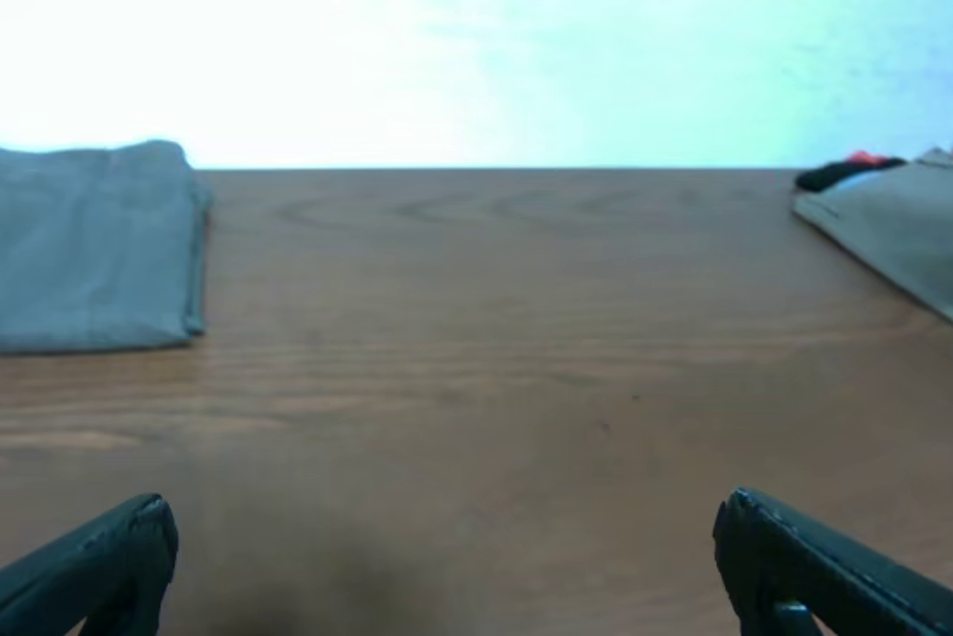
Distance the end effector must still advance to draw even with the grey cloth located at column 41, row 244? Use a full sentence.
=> Projected onto the approach axis, the distance from the fingertips to the grey cloth located at column 41, row 244 comes to 0.28 metres.
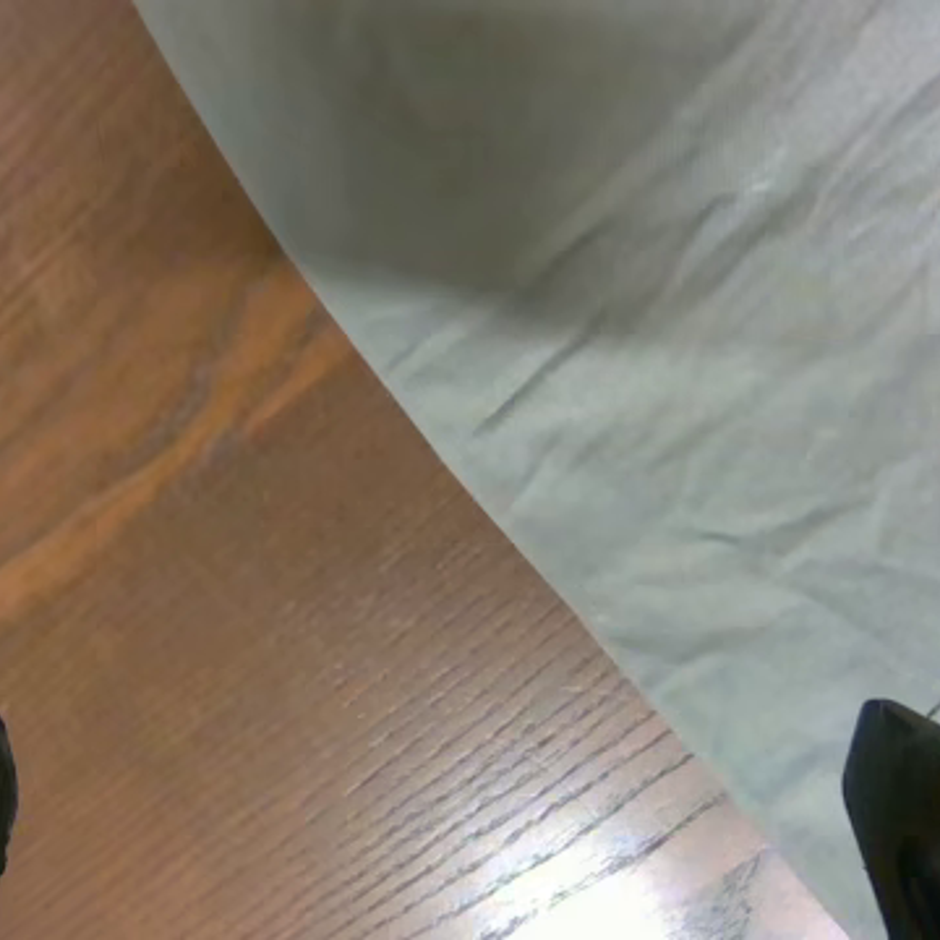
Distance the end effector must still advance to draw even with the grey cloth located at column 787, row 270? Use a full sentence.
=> Projected onto the approach axis, the distance from the fingertips to the grey cloth comes to 0.14 metres.
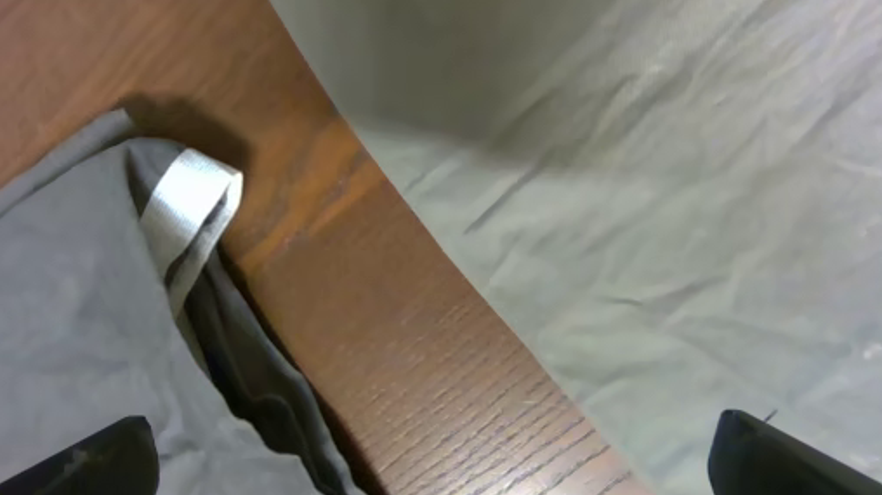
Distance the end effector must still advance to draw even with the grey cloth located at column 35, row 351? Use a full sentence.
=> Projected onto the approach axis, the distance from the fingertips to the grey cloth located at column 35, row 351 comes to 0.15 metres.
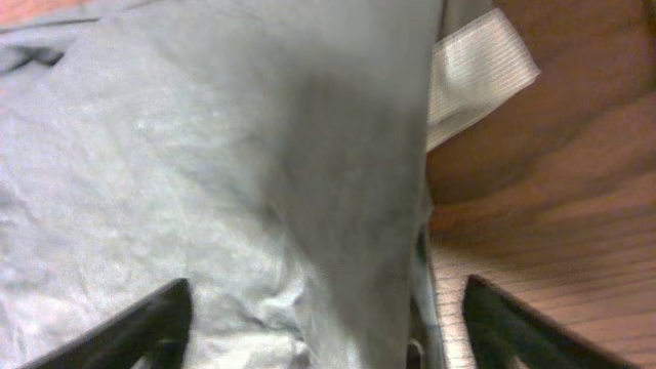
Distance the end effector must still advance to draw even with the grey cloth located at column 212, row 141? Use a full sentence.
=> Projected onto the approach axis, the distance from the fingertips to the grey cloth located at column 212, row 141 comes to 0.07 metres.
